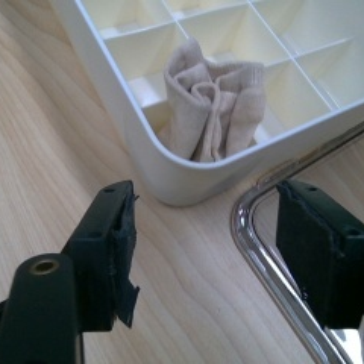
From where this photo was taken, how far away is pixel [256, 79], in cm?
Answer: 18.3 centimeters
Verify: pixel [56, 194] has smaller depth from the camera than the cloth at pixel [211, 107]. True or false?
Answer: false
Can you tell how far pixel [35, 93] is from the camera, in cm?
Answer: 24.2 centimeters
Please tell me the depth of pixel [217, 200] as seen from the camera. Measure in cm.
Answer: 23.3 centimeters
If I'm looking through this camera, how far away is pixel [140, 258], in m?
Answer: 0.208 meters
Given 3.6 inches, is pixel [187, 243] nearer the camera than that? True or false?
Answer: false
